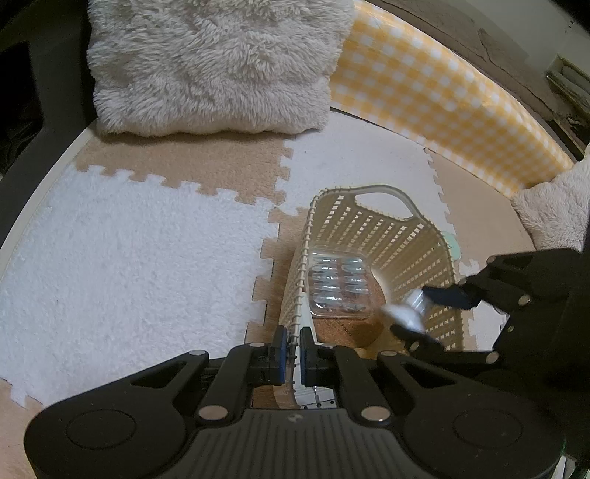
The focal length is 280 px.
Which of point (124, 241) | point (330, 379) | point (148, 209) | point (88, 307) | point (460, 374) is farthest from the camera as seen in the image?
point (148, 209)

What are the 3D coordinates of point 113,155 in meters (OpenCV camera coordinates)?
(-0.239, -0.151, 0.289)

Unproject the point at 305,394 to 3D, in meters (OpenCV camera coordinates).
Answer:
(0.009, 0.099, 0.201)

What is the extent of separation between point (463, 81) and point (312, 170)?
345 millimetres

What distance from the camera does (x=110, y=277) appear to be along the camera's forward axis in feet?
0.74

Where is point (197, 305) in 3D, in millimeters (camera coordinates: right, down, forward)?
(-87, 34, 240)

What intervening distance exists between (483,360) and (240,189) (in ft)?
0.97

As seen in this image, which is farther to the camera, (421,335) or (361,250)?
(361,250)

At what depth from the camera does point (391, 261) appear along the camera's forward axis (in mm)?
288

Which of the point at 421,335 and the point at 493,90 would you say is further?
the point at 493,90

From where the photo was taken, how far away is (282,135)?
0.39m

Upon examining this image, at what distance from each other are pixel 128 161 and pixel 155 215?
0.343 feet

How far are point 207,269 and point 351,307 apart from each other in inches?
5.61

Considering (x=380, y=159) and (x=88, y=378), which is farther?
(x=380, y=159)

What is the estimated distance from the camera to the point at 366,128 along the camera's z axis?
0.47 m

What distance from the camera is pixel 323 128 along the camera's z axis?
1.398 feet

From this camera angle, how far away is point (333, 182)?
365mm

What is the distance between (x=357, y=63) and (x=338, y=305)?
41.0 cm

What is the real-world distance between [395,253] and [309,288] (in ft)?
0.34

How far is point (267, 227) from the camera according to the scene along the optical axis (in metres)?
0.30

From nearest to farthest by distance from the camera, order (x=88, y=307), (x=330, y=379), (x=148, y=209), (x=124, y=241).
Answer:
(x=330, y=379), (x=88, y=307), (x=124, y=241), (x=148, y=209)

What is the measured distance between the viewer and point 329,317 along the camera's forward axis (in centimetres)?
25.5

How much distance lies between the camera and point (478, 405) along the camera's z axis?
0.05 meters
